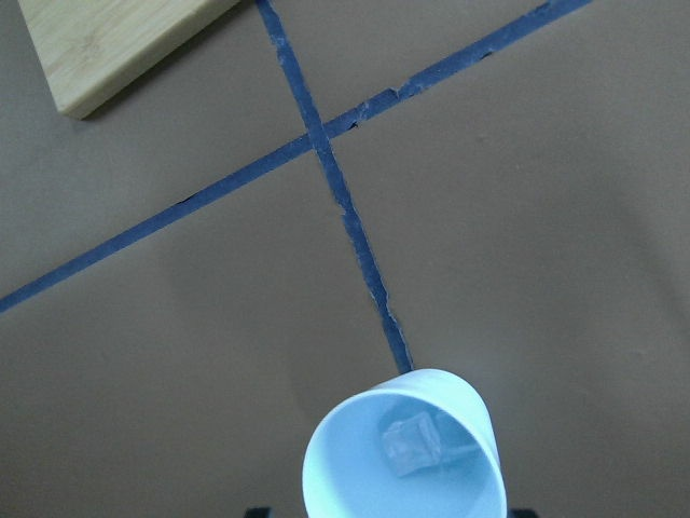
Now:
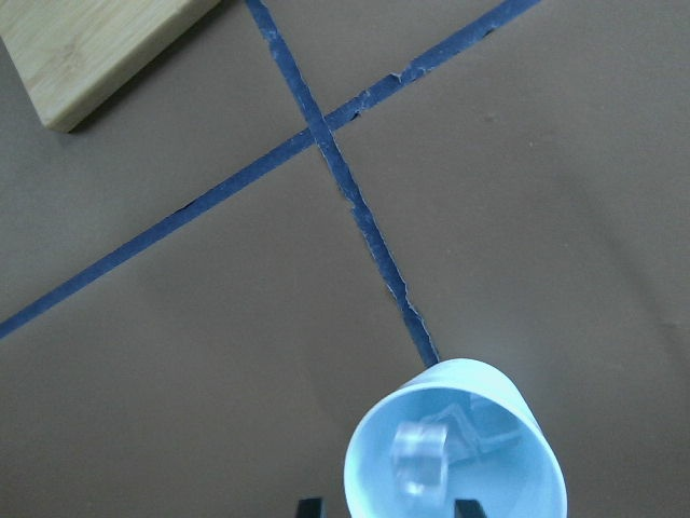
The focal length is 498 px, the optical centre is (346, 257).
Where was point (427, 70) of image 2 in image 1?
[424, 87]
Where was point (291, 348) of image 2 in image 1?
[274, 344]
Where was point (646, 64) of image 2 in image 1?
[634, 98]
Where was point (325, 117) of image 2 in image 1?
[324, 124]
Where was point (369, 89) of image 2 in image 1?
[368, 101]
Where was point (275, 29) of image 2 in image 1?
[283, 36]
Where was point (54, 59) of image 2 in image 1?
[73, 49]
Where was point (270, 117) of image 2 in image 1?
[272, 120]
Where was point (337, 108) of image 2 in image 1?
[336, 117]
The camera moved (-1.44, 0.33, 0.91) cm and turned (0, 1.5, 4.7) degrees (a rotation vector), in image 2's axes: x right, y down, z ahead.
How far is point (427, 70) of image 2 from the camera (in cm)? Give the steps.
Same point in image 1: (424, 87)
Lens distortion: small
With the camera's turn undone = (424, 87) rotated by (0, -1.5, -4.7) degrees = (397, 82)
Disparity in x = 397 - 427 = -30 px
Pixels from centre = 397 - 346 = 51 px
Depth = (focal length * move right - pixels from centre * move ahead) / disparity = (498 * (-1.44) - 51 * 0.91) / (-30) = (-717.12 - 46.41) / (-30) = -763.53 / (-30) = 25.5 cm
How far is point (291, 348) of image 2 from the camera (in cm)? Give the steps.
Same point in image 1: (274, 344)
Lens distortion: small
With the camera's turn undone = (274, 344) rotated by (0, -1.5, -4.7) degrees = (268, 351)
Disparity in x = 268 - 291 = -23 px
Pixels from centre = 268 - 346 = -78 px
Depth = (focal length * move right - pixels from centre * move ahead) / disparity = (498 * (-1.44) - (-78) * 0.91) / (-23) = (-717.12 - (-70.98)) / (-23) = -646.14 / (-23) = 28.1 cm
